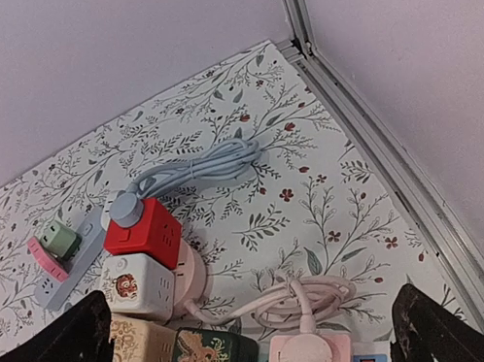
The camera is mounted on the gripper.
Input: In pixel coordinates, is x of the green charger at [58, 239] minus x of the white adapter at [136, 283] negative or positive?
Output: negative
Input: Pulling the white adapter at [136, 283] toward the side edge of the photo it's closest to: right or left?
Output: left
